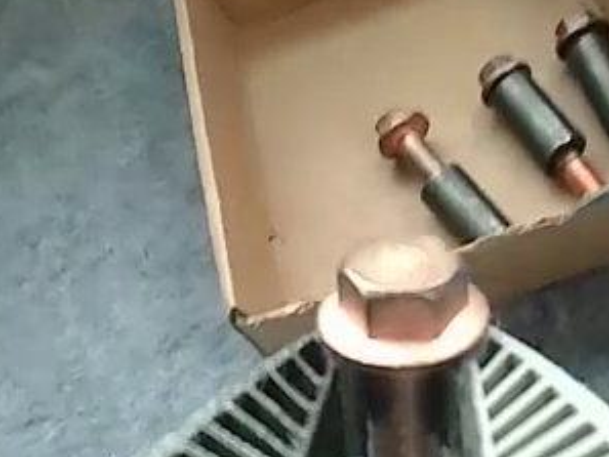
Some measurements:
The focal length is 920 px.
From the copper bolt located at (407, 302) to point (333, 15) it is 10.8 inches.
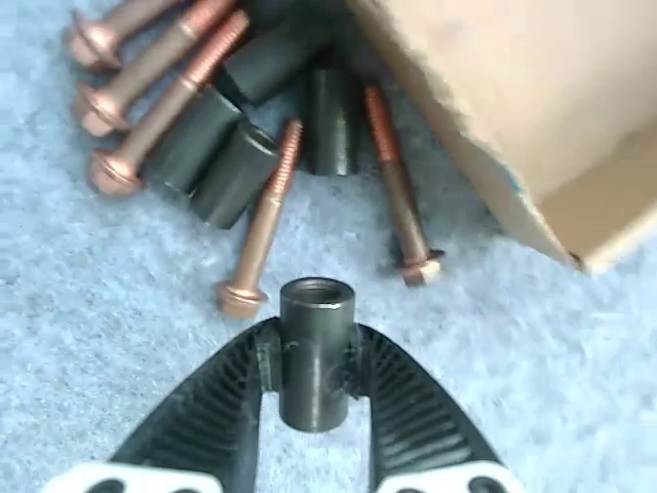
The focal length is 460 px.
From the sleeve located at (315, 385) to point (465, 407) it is 4.3 inches.
